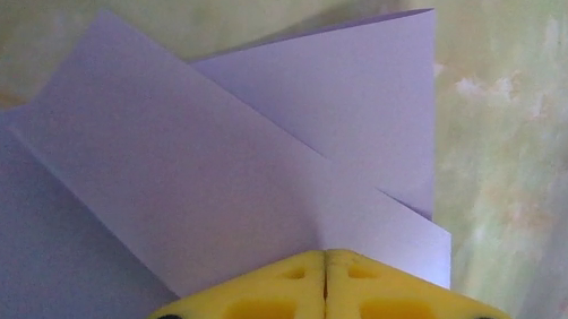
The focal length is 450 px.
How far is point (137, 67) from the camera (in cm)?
6.1
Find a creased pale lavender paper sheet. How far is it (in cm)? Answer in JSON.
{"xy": [211, 192], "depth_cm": 7.1}
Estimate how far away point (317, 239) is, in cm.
8.9
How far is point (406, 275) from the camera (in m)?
0.077
